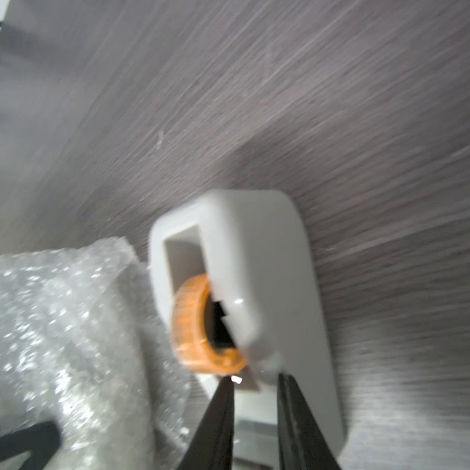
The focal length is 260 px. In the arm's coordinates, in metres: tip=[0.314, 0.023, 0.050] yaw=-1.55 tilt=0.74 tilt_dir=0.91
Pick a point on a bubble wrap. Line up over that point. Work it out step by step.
Bubble wrap: pixel (75, 359)
Spot straight below the gripper: (268, 383)
Offset right in the image ≈ -0.124 m
Offset up in the image ≈ -0.018 m, ignoring height (the point only appears above the landing spot because of the viewpoint)
Image right, in the arm's axes = (cos(yaw), sin(yaw)) = (cos(-1.55), sin(-1.55)) = (0.021, -1.000)
Image up, in the arm's axes = (-sin(yaw), cos(yaw)) = (1.000, 0.021)
Move = offset right × image right + offset up × image up = -0.124 × (0.021, -1.000) + (-0.018) × (1.000, 0.021) = (-0.021, 0.124) m
Target = tip + move = (0.314, 0.023) + (-0.021, 0.124) = (0.293, 0.147) m
Distance to move = √((-0.021)² + 0.124²) = 0.126 m
Lined up before the move (within 0.02 m)? 0.126 ≥ 0.02, so no
